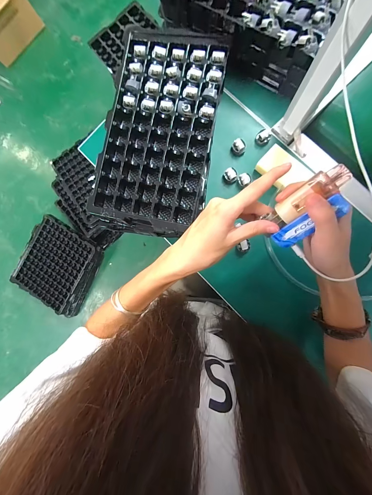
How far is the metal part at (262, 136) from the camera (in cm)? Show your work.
Edges: (263, 129), (263, 146)
Actual span: about 3.3 cm
Span in the image = 146 - 129 = 17 px
Focal length: about 220 px
Distance = focal length * actual span / span in the image = 220 * 3.3 / 17 = 42.7 cm
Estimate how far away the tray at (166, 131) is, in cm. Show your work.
Edges: (184, 29), (139, 233)
Actual span: about 39.4 cm
Span in the image = sqrt((184 - 139)^2 + (233 - 29)^2) = 209 px
Distance = focal length * actual span / span in the image = 220 * 39.4 / 209 = 41.5 cm
